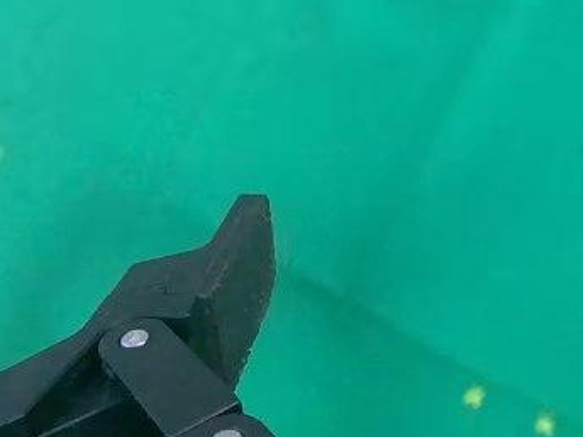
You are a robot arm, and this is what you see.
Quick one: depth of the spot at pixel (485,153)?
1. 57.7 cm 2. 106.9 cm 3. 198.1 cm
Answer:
1. 57.7 cm
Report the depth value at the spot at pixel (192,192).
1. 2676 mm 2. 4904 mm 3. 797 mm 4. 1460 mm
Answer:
3. 797 mm
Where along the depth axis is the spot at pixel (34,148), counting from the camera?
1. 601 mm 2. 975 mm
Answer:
2. 975 mm
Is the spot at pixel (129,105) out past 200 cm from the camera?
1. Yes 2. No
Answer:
2. No
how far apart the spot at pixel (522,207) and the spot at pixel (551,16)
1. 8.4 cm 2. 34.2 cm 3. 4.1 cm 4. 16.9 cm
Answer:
4. 16.9 cm
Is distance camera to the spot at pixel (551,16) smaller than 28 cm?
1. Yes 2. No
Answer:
2. No
